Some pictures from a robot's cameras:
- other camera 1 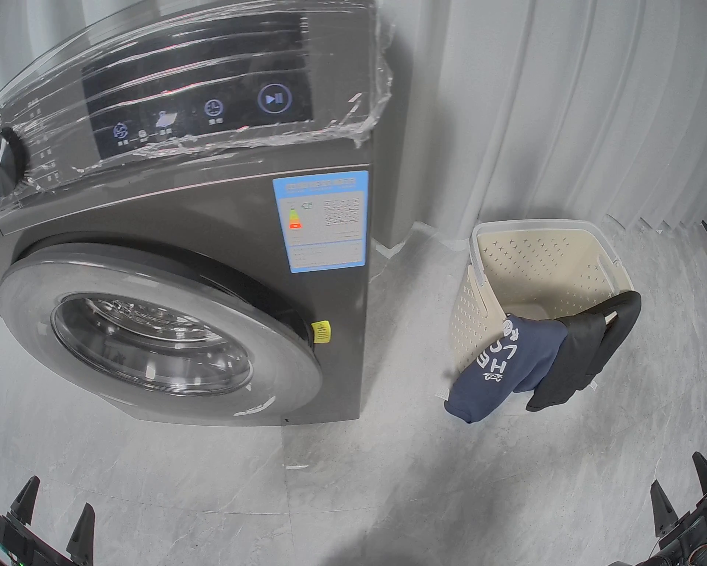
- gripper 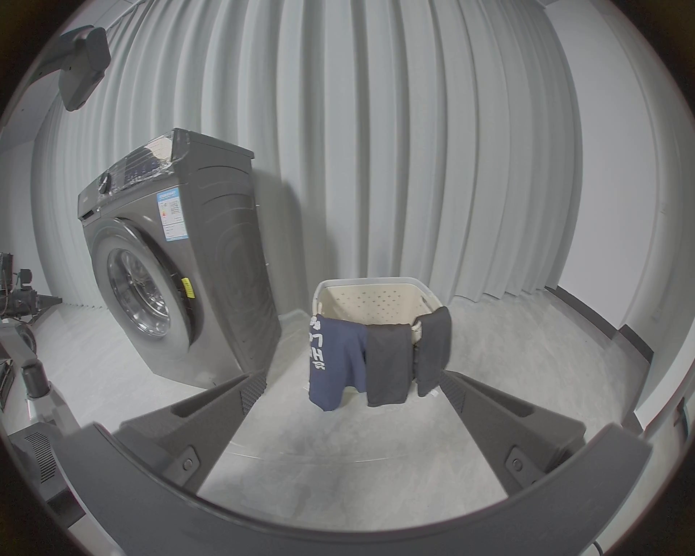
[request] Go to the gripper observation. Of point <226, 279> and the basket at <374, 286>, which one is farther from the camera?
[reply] the basket at <374, 286>
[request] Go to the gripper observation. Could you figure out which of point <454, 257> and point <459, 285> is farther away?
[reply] point <459, 285>
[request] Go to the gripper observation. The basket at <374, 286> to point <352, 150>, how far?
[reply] ~574 millimetres
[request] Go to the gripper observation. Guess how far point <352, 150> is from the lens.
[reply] ~706 millimetres
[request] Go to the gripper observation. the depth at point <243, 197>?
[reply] ~550 millimetres
